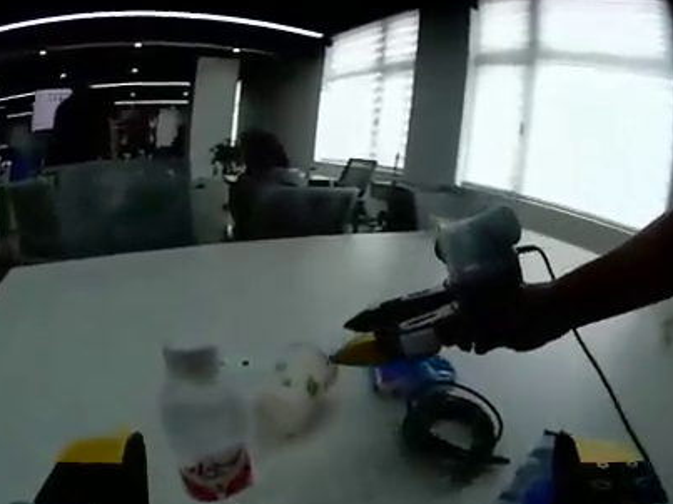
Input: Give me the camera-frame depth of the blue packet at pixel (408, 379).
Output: ~0.41 metres
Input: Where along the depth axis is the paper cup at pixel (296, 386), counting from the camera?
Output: ~0.33 metres
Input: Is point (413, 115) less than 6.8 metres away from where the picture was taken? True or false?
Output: True
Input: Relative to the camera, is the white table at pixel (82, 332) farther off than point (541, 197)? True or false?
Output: False
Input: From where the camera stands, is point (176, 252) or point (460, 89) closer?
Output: Point (176, 252)
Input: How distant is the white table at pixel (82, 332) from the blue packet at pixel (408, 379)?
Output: ~0.52 metres
